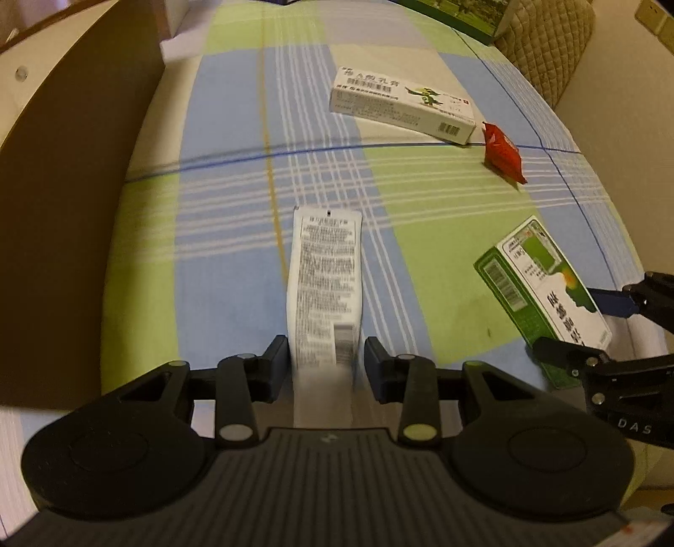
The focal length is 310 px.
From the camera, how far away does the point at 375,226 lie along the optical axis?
0.208 meters

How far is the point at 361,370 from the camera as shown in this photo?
0.160 metres

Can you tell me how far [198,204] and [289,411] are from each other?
14.7 centimetres

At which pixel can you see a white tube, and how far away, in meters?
(327, 278), 0.162 meters

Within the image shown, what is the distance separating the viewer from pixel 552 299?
0.164m

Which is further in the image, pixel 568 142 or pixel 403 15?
pixel 403 15

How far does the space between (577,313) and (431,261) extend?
113 millimetres

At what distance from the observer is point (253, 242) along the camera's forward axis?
0.637ft

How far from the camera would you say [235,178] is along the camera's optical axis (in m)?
0.212

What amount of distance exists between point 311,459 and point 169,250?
173 mm

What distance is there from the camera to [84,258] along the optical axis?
145 mm

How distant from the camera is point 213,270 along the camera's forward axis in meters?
0.184

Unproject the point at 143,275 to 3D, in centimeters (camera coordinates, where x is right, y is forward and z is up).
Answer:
(-11.9, 17.7, -0.5)

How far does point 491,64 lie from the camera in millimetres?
335

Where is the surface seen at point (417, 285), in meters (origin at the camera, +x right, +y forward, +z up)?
(0.056, 0.193, -0.011)

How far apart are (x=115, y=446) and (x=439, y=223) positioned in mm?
221

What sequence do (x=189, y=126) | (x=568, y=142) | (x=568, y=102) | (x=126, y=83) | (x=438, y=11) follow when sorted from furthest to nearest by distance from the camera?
(x=568, y=102) > (x=438, y=11) > (x=568, y=142) > (x=189, y=126) > (x=126, y=83)

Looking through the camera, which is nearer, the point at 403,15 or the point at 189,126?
the point at 189,126
